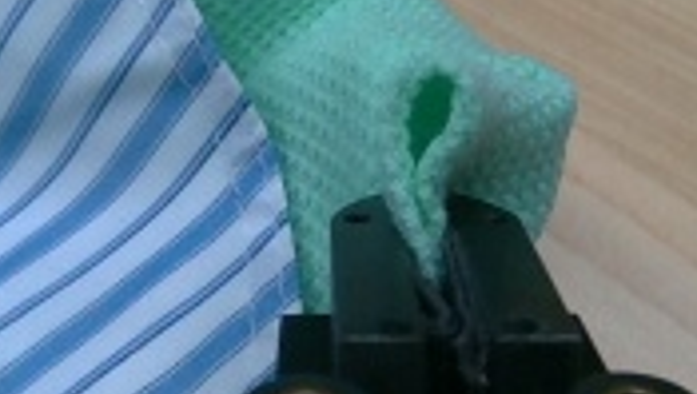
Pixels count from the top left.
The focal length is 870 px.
[INFO] distance camera to pixel (x=507, y=372): 73mm
[INFO] d(pixel (x=623, y=177), pixel (x=679, y=256)): 20mm
[INFO] depth of pixel (x=503, y=340): 73mm
[INFO] pixel (x=623, y=177) observed depth: 180mm
